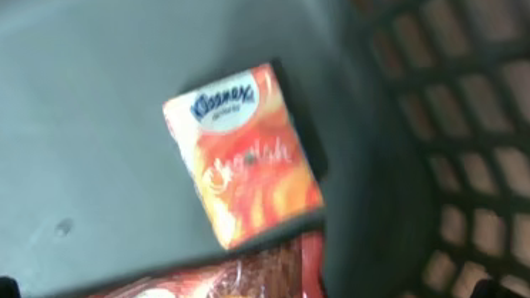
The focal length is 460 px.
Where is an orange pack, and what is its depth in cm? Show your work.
Position in the image: (228, 119)
Opposite edges: (214, 83), (272, 227)
Size in pixels = √((272 − 214)² + (227 − 83)²) = 155 px
Real size ≈ 7.2 cm
Depth = focal length × real size ÷ size in pixels = 460 × 7.2 ÷ 155 = 21.4 cm
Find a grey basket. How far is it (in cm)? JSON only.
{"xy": [495, 86], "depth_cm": 18.7}
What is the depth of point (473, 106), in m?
0.20
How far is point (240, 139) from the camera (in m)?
0.21
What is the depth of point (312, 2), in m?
0.25
